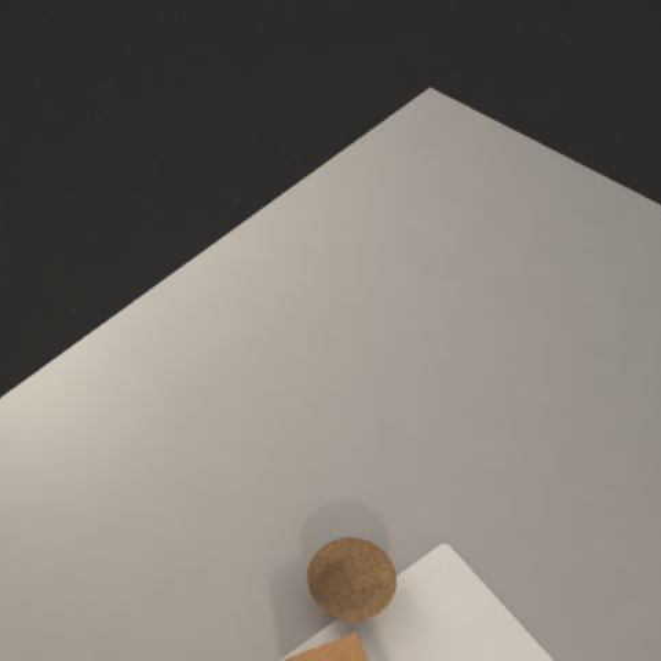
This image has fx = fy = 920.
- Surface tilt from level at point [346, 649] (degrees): 0
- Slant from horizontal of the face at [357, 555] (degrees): 39
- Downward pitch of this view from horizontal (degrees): 49
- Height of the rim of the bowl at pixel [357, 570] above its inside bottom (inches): 0.8
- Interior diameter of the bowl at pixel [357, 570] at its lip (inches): 3.4
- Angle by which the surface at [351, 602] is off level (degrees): 1
